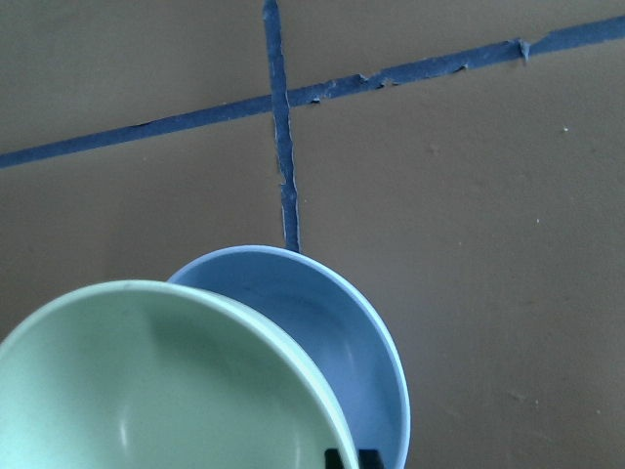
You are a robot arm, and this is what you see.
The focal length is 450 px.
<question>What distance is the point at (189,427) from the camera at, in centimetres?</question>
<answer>19.1 centimetres from the camera.</answer>
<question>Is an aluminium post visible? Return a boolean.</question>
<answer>false</answer>
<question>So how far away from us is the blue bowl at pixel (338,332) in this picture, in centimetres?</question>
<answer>The camera is 24.1 centimetres from the blue bowl at pixel (338,332).</answer>
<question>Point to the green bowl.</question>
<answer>(147,381)</answer>
